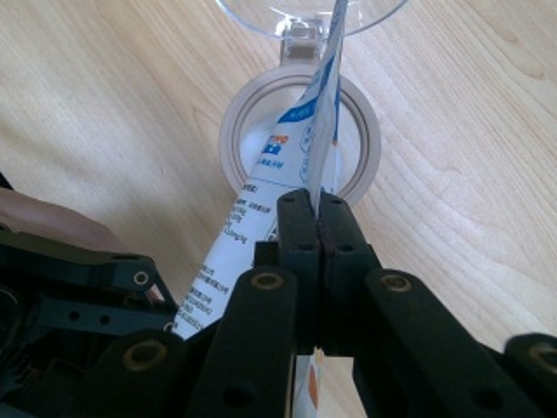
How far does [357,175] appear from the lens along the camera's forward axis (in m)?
0.186

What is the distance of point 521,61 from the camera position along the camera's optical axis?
0.283 metres

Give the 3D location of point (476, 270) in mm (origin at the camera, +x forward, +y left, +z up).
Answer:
(281, -147, -46)

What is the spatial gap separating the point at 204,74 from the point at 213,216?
10.4 cm

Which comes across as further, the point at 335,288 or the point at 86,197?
the point at 86,197

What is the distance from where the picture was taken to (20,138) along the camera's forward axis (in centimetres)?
27.1

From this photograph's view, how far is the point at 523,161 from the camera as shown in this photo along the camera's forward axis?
283mm

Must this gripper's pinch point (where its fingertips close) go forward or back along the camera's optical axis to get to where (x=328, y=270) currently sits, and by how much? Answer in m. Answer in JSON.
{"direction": "back", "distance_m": 0.030}

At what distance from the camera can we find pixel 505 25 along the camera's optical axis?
283 millimetres

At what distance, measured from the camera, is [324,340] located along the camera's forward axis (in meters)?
0.086

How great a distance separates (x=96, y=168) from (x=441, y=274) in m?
0.264

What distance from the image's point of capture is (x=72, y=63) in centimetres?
27.3

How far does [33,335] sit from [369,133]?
16.2 centimetres

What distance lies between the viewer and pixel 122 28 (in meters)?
0.274

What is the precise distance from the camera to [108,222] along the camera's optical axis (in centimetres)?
27.2

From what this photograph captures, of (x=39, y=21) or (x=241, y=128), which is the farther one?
(x=39, y=21)

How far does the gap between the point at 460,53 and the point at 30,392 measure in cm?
32.2

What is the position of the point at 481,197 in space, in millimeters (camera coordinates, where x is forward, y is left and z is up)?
(282, -152, 8)

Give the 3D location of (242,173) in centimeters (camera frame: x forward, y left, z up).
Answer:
(18.7, 1.8, 1.8)

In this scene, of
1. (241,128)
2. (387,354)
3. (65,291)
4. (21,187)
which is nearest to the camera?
(387,354)

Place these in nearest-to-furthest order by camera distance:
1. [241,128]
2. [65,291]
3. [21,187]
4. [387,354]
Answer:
[387,354] → [65,291] → [241,128] → [21,187]

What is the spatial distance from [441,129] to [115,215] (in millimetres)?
247

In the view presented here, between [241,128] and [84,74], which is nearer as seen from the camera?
[241,128]

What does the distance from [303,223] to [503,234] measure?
24.9 centimetres

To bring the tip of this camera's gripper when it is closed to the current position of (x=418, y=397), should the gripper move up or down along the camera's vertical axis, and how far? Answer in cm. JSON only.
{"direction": "down", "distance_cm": 2.0}

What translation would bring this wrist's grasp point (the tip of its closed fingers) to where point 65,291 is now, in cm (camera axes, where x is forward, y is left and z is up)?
(2.6, 8.7, -2.4)

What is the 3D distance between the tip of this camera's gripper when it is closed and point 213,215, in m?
0.172
